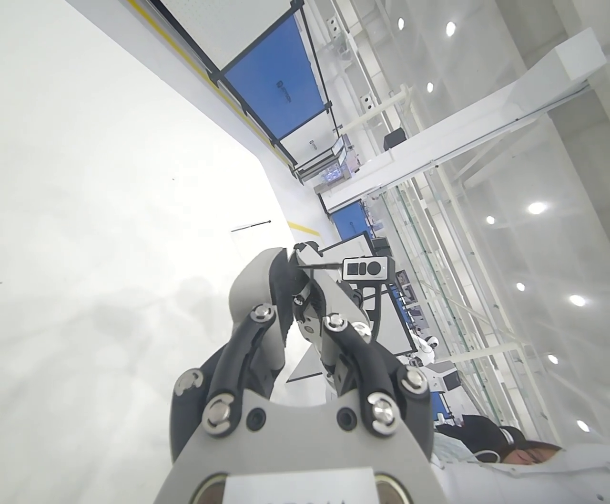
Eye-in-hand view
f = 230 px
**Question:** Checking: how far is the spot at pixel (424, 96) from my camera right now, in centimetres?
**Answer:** ~340.8 cm.

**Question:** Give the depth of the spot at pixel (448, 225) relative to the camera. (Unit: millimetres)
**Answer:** ~3925 mm.

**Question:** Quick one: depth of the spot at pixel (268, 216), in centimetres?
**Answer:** ~59.3 cm.

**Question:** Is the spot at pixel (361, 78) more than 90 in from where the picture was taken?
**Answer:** Yes.

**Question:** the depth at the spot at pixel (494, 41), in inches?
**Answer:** ~84.6 in.

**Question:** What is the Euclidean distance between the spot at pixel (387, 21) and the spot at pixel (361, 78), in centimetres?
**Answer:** ~94.9 cm.

